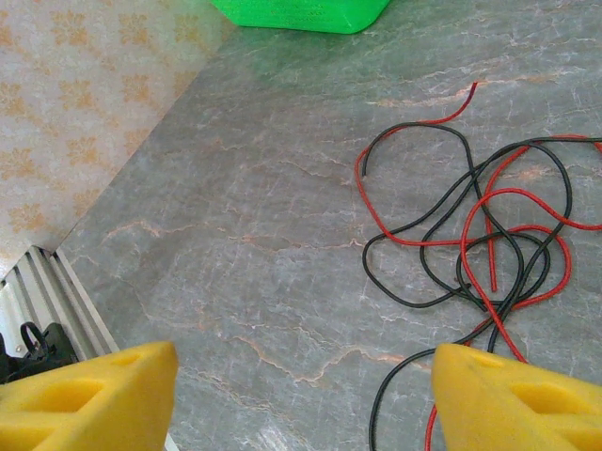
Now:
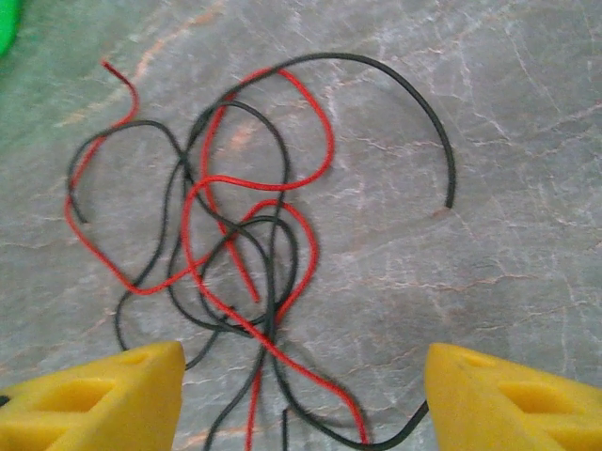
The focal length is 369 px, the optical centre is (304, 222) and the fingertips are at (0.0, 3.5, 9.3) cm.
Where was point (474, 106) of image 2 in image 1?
out of view
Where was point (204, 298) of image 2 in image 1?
[461, 267]
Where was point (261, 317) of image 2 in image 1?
[497, 301]
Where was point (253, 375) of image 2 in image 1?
[470, 337]
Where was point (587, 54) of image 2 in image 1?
out of view
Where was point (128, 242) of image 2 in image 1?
[395, 204]
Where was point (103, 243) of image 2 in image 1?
[372, 195]
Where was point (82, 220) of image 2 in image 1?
[364, 173]
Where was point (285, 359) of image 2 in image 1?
[509, 341]
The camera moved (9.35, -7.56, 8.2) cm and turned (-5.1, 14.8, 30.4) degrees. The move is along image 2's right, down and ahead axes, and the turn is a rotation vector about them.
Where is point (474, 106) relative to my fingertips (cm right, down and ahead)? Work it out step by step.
In image 1: out of view, so can't triangulate
Depth by eye ≈ 17.6 cm
Right of the camera = (x - centre x) × depth / focal length = (474 - 304) × 17.6 / 369 = 8.1 cm
Down from the camera = (y - centre y) × depth / focal length = (106 - 222) × 17.6 / 369 = -5.5 cm
Offset = (right, down, depth) - fingertips = (8.1, -5.5, 17.6) - (0.0, 3.5, 9.3) = (8.1, -9.0, 8.3) cm
Would closing now pinch that exact spot? no
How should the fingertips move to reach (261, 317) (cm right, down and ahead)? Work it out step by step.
In image 1: (497, 301)
Lens distortion: small
Without the rotation = (497, 301) rotated by (5.1, -14.8, -30.4) degrees = (395, 189)
Parallax in x = 395 - 261 = 134 px
Pixels from centre = 395 - 304 = 91 px
Depth = (focal length × move right - pixels from centre × move ahead) / parallax = (369 × 9.35 - 91 × 8.2) / 134 = (3450.15 - 746.2) / 134 = 2703.95 / 134 = 20.2 cm
Right of the camera = (x - centre x) × depth / focal length = (261 - 304) × 20.2 / 369 = -2.4 cm
Down from the camera = (y - centre y) × depth / focal length = (317 - 222) × 20.2 / 369 = 5.2 cm
Offset = (right, down, depth) - fingertips = (-2.4, 5.2, 20.2) - (0.0, 3.5, 9.3) = (-2.4, 1.7, 10.9) cm
Would closing now pinch that exact spot? no
